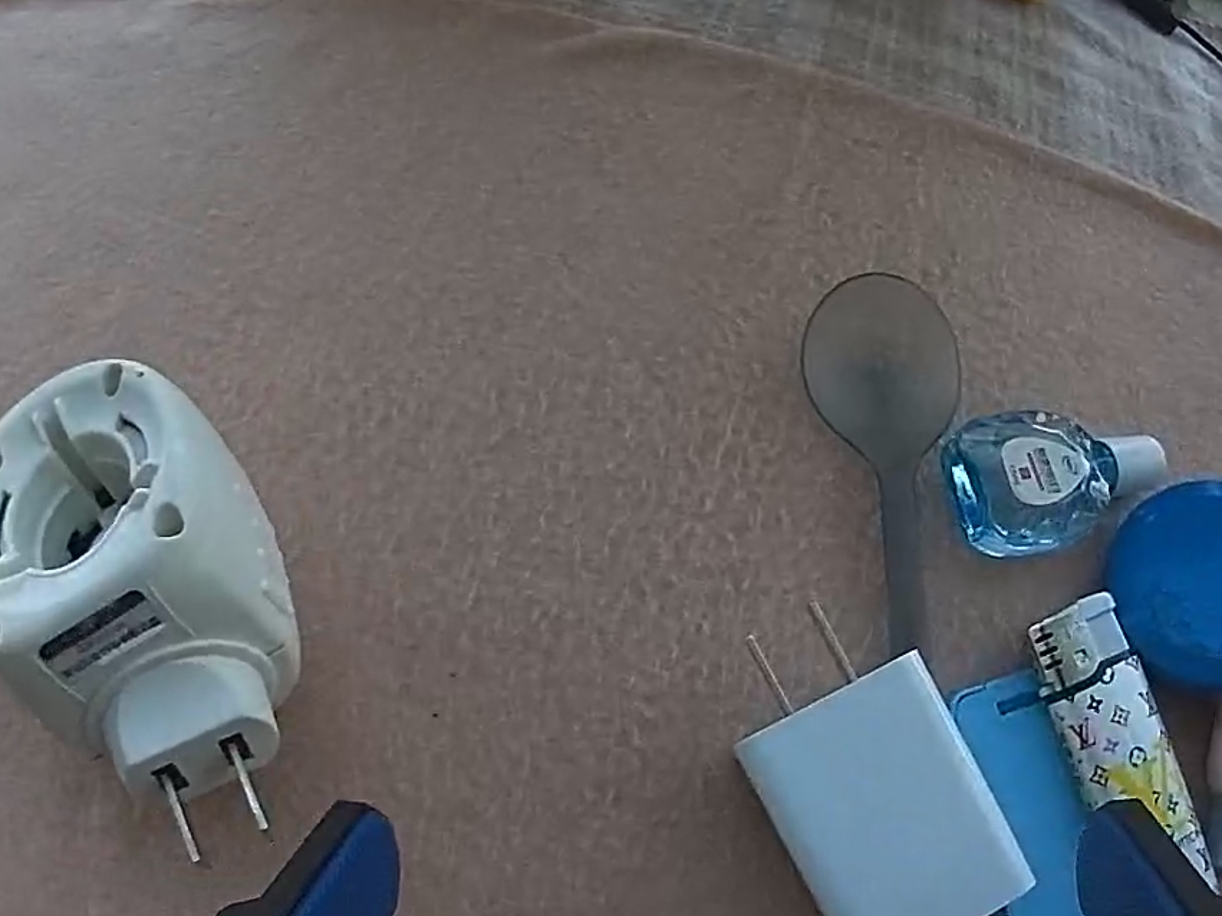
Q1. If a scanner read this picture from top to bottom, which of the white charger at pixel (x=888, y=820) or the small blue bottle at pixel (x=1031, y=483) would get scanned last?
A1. the white charger

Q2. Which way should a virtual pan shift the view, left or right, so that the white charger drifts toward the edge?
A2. left

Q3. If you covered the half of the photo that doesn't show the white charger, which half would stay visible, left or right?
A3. right

